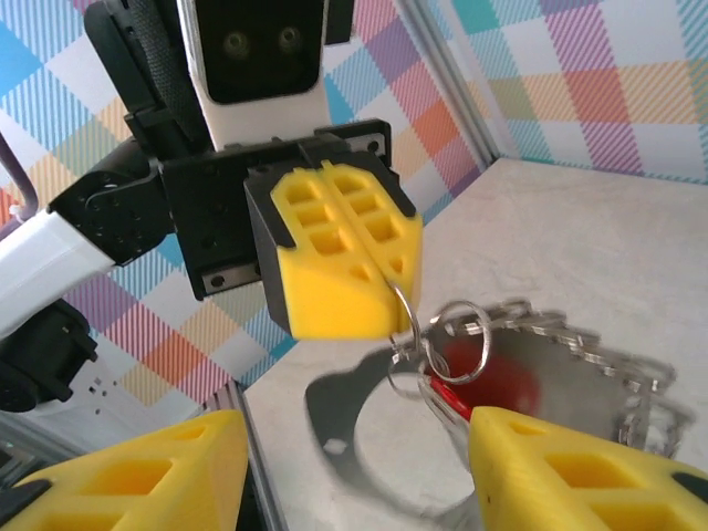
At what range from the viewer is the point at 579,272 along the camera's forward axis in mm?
582

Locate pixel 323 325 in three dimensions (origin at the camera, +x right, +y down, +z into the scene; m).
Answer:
(-0.008, 0.018, 0.136)

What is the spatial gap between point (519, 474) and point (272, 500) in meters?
0.631

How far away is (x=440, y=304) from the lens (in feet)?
2.272

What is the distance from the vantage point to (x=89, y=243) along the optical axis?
10.90 inches

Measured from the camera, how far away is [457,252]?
0.766 m

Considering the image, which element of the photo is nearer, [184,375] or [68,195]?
[68,195]

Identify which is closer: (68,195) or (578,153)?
(68,195)

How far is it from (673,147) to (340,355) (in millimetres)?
579

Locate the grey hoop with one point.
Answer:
(485, 345)

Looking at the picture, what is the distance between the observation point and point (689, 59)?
19.52 inches

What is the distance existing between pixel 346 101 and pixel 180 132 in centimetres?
62.2

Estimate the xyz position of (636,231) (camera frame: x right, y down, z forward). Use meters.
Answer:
(0.384, -0.047, 0.575)

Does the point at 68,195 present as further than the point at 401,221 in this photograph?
Yes

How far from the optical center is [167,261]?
77.1cm

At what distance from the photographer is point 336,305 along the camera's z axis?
0.129 meters

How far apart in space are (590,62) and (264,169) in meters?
0.627

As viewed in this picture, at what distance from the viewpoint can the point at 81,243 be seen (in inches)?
10.91
